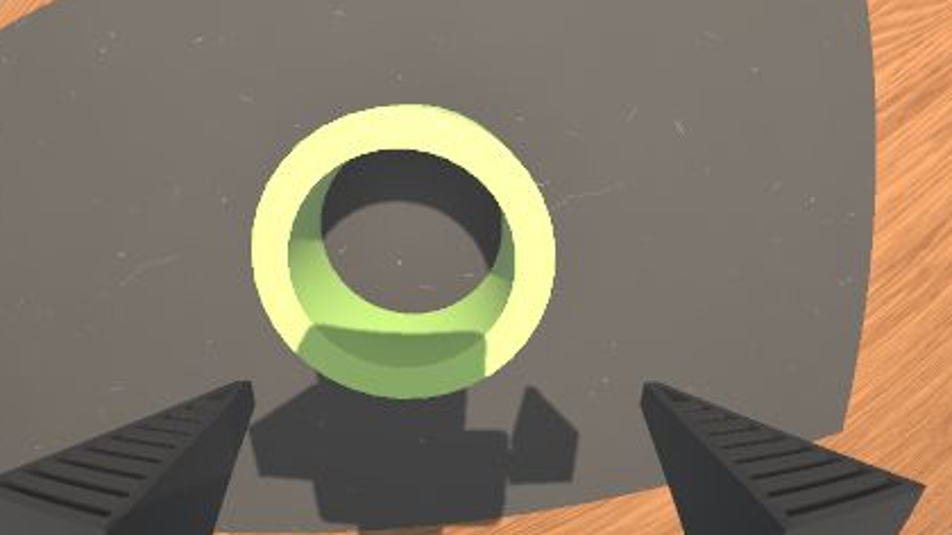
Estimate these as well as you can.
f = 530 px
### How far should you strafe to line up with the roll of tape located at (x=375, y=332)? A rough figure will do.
Left by 1in.

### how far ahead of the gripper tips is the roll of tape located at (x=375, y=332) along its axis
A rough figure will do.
3in.

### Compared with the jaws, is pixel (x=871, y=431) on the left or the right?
Right.

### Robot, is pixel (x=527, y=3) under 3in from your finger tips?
No.

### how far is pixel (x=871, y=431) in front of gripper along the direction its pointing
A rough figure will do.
4in.

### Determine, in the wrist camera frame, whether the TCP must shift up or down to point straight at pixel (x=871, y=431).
Down.

